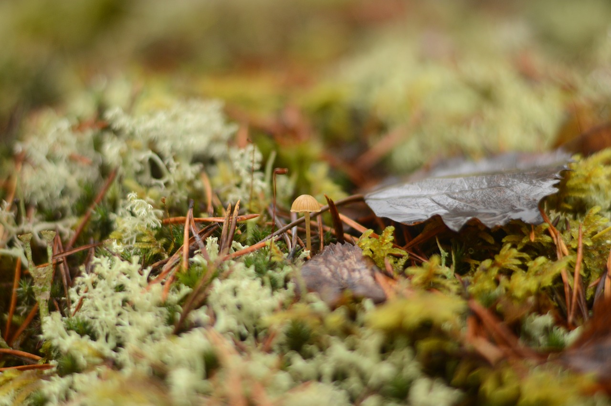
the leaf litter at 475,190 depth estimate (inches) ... 5
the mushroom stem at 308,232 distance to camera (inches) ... 4
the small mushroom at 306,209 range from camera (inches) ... 4
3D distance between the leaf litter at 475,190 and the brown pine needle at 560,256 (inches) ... 1
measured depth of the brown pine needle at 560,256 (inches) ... 4
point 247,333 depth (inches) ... 4
